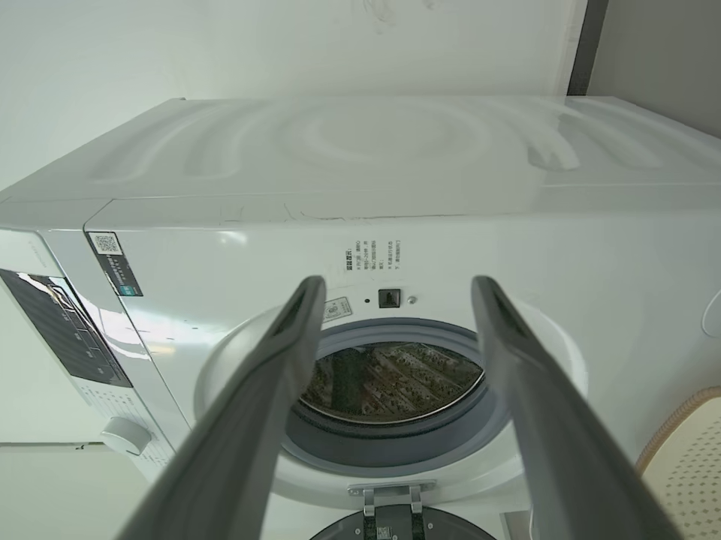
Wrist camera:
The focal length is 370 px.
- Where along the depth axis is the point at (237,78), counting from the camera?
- 80.0 centimetres
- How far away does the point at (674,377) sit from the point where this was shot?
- 43.0 centimetres
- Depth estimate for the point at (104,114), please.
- 84.0 centimetres
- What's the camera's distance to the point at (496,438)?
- 53.4 centimetres
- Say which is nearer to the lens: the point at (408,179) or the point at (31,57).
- the point at (408,179)
